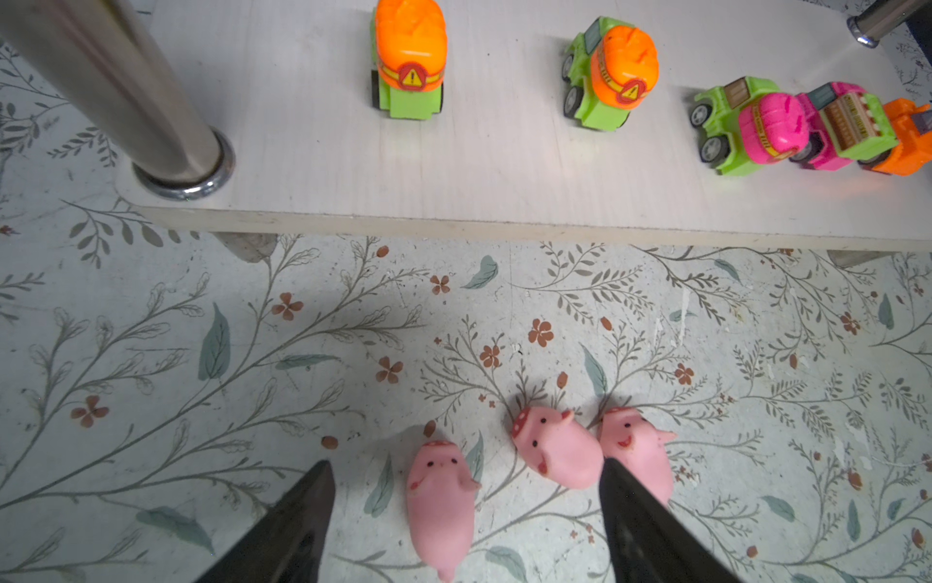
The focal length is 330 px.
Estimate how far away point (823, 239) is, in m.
0.194
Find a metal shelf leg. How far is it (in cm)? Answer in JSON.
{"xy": [126, 101], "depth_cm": 8.5}
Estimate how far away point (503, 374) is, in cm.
19.1
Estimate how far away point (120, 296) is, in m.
0.158
